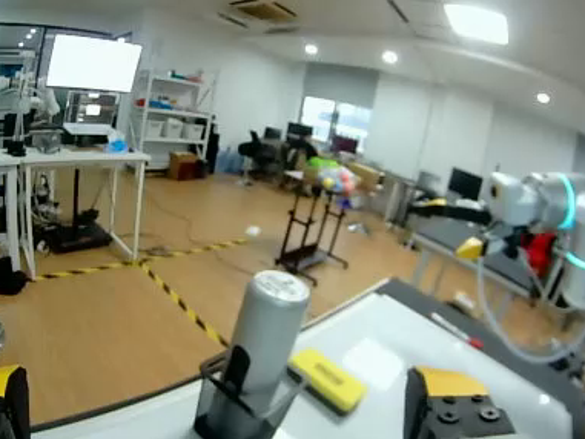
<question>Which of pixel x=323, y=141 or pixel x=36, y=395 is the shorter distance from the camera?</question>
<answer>pixel x=36, y=395</answer>
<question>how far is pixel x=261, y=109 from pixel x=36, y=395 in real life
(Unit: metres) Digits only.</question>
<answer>5.45</answer>
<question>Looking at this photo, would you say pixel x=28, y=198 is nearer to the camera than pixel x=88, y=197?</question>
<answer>Yes.</answer>
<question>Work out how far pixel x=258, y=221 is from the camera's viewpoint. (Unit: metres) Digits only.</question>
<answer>3.51</answer>
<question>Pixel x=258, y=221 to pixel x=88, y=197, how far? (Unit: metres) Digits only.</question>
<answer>1.88</answer>
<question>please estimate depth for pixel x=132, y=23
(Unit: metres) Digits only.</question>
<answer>3.93</answer>
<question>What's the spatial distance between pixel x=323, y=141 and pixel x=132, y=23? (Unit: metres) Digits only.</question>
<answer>3.77</answer>
